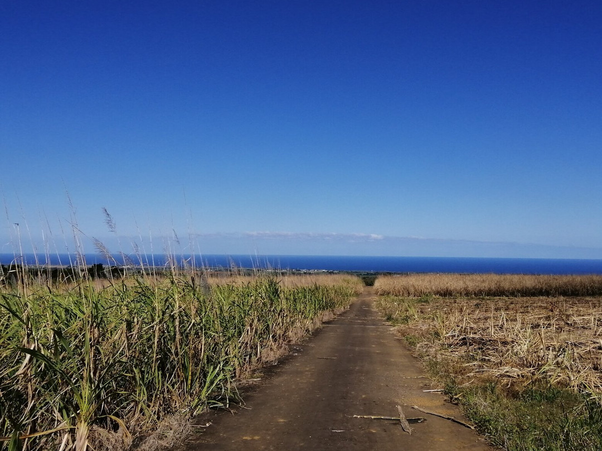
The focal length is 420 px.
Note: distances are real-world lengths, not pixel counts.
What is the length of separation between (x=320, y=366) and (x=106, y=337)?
16.5ft

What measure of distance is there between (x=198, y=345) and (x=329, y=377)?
114 inches

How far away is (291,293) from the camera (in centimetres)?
1295

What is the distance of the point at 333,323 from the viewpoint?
55.7ft

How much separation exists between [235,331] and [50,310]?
138 inches

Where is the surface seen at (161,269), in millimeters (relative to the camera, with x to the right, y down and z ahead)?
(-2046, 652, 6145)

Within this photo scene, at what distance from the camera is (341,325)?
16.3m

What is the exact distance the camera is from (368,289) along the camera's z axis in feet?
187

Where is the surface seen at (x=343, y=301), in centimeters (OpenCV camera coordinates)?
(258, 462, 2556)

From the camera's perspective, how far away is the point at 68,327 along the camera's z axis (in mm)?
4449

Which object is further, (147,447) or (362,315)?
(362,315)

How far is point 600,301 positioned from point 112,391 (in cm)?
3229

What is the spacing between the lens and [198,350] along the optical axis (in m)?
5.92

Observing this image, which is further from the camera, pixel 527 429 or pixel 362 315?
pixel 362 315

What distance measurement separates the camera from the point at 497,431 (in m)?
4.78

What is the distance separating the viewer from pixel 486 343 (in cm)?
978

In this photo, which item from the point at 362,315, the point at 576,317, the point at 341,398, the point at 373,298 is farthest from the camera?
the point at 373,298

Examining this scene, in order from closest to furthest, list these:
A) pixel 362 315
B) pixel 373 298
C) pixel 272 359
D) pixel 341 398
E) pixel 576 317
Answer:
1. pixel 341 398
2. pixel 272 359
3. pixel 576 317
4. pixel 362 315
5. pixel 373 298

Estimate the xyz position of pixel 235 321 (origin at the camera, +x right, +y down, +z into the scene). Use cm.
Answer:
(-120, 175, 766)

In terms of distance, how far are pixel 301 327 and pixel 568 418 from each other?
8104 millimetres

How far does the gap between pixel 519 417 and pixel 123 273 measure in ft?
18.1

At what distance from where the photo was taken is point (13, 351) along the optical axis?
3.96 metres

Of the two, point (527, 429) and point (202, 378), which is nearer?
point (527, 429)
